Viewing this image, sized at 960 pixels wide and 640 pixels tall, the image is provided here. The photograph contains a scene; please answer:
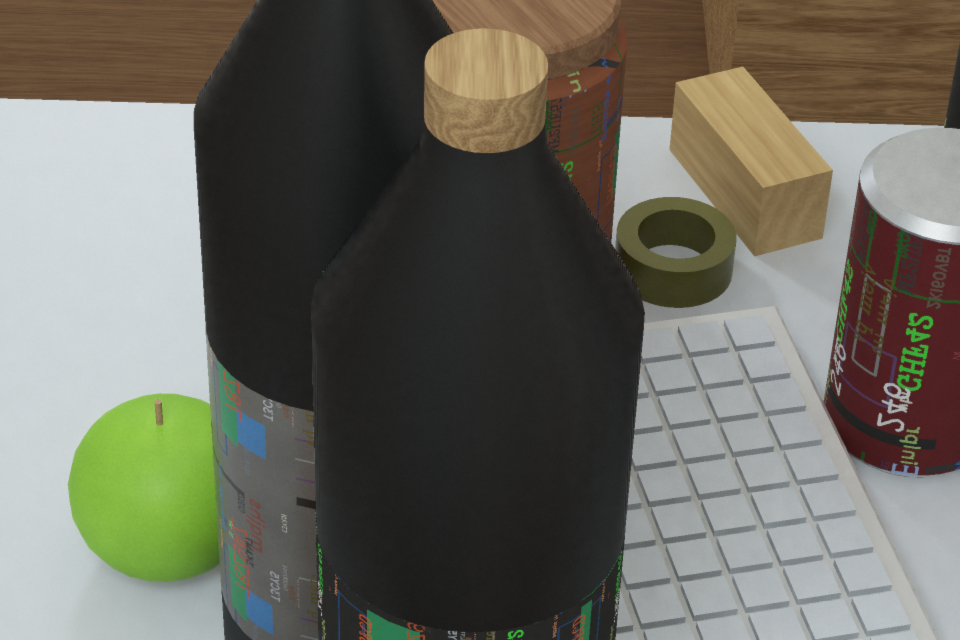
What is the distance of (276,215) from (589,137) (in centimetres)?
26.2

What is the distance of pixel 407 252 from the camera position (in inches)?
24.33

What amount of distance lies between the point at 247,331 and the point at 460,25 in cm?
22.1

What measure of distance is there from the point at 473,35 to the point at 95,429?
12.31 inches

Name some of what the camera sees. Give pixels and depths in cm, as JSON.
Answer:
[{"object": "bottle", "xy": [475, 380], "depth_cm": 61.9}]

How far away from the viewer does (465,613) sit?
66.7cm

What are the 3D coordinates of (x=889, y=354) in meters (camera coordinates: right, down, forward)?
(0.149, 0.013, 0.905)

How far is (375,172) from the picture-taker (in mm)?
684

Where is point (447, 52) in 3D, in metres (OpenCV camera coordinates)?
(-0.008, -0.065, 0.606)

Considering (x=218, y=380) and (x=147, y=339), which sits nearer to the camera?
(x=218, y=380)

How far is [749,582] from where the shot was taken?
34.53 inches

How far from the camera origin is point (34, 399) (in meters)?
0.964

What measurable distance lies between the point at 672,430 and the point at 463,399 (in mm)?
326

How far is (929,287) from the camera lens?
2.883ft

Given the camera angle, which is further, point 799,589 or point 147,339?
point 147,339

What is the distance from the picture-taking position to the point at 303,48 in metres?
0.677

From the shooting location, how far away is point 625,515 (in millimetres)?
691

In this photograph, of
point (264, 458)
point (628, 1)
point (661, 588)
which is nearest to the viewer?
point (264, 458)
